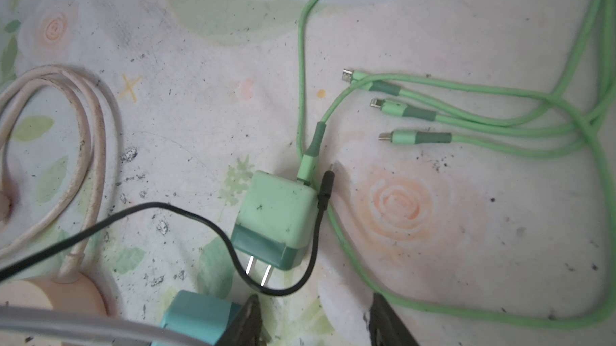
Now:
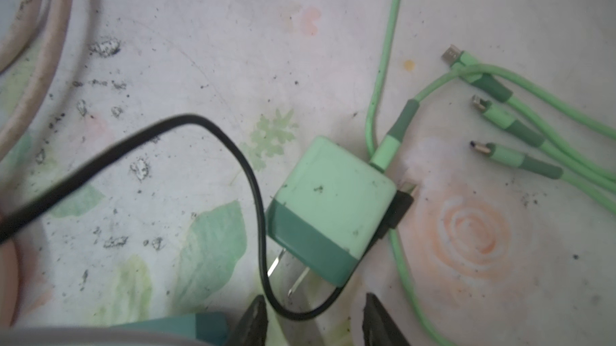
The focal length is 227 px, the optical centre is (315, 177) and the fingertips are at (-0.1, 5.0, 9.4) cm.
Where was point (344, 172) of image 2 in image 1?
[273, 190]
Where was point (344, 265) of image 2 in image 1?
[285, 254]
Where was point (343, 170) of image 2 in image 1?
[272, 189]
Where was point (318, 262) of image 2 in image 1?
[269, 257]
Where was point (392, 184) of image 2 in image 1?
[308, 189]
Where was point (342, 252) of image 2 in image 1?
[282, 246]
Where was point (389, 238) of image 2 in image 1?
[332, 228]
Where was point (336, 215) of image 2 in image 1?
[273, 222]
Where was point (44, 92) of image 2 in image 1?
[101, 196]
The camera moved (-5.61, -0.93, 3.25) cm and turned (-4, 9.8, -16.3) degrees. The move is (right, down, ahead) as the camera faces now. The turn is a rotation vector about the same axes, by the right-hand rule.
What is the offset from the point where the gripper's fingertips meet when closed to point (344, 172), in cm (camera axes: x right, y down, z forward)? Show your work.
Same point in image 1: (273, 190)
Lens distortion: small
Corrected for the turn = (273, 190) rotated by (4, -9.8, 16.3) degrees = (232, 156)
Disparity in x = 232 - 344 = -112 px
Pixels from centre = 232 - 315 = -83 px
Depth = (focal length · move right - pixels from centre · move ahead) / disparity = (227 · (-5.61) - (-83) · 3.25) / (-112) = (-1273.47 - (-269.75)) / (-112) = -1003.72 / (-112) = 9.0 cm
Right of the camera = (x - centre x) · depth / focal length = (344 - 315) · 9.0 / 227 = 1.1 cm
Down from the camera = (y - centre y) · depth / focal length = (172 - 177) · 9.0 / 227 = -0.2 cm
Offset = (right, down, depth) - fingertips = (1.1, -0.2, 9.0) - (-0.1, 5.0, 9.4) = (1.2, -5.2, -0.4) cm
If I closed now, would that point be between the fingertips? no
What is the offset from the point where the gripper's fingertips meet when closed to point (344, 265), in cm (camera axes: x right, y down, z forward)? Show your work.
Same point in image 1: (285, 254)
Lens distortion: small
Corrected for the turn = (285, 254) rotated by (4, -9.8, 16.3) degrees = (227, 223)
Disparity in x = 227 - 344 = -117 px
Pixels from centre = 227 - 315 = -88 px
Depth = (focal length · move right - pixels from centre · move ahead) / disparity = (227 · (-5.61) - (-88) · 3.25) / (-117) = (-1273.47 - (-286)) / (-117) = -987.47 / (-117) = 8.4 cm
Right of the camera ≈ 1.1 cm
Down from the camera ≈ 3.1 cm
Offset = (right, down, depth) - fingertips = (1.1, 3.1, 8.4) - (-0.1, 5.0, 9.4) = (1.2, -1.9, -1.0) cm
If I closed now, would that point be between the fingertips? no
